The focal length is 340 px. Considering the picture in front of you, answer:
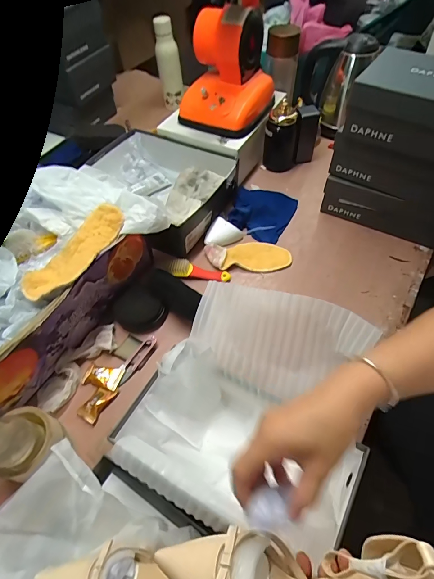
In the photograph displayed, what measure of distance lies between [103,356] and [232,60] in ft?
2.153

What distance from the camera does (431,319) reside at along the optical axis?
311 millimetres

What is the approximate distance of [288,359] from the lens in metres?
0.468

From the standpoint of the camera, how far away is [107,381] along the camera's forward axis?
22.40 inches

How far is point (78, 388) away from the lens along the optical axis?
0.573 metres

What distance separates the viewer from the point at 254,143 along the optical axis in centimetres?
87.2

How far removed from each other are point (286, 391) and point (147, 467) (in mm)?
202

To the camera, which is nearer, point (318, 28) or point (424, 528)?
point (424, 528)

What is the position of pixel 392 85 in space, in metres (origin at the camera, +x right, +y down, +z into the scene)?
(0.278, -0.323, 0.540)

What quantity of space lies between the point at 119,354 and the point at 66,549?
0.902 ft

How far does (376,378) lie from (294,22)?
3.057ft

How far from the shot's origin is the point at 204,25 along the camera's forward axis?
27.98 inches

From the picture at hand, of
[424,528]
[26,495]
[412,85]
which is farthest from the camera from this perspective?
[412,85]

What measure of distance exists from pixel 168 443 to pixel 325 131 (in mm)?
898

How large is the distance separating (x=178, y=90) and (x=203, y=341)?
85.5 centimetres

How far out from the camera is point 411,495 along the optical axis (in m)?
0.522

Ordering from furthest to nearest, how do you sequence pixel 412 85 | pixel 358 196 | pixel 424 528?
1. pixel 358 196
2. pixel 412 85
3. pixel 424 528

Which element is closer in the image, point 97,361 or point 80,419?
point 80,419

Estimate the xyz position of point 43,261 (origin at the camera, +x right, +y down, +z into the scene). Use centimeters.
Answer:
(-28.4, -4.5, 56.1)

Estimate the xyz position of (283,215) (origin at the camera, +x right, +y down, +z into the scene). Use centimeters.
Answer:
(14.8, -16.5, 76.2)

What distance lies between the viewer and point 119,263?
0.612m

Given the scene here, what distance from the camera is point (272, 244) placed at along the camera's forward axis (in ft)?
2.406
